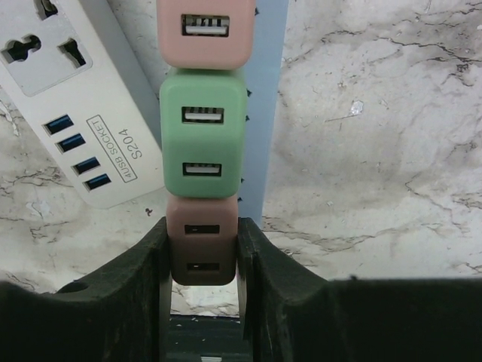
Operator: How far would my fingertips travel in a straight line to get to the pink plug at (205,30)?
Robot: 86 mm
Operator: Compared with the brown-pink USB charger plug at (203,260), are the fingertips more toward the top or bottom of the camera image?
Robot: top
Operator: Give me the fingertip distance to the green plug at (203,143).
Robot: 56 mm
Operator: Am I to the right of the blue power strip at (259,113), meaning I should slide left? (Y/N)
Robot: N
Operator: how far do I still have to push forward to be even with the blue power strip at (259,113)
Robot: 33 mm
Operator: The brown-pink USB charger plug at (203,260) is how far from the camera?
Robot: 126 mm
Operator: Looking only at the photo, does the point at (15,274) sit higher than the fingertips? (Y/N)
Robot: N
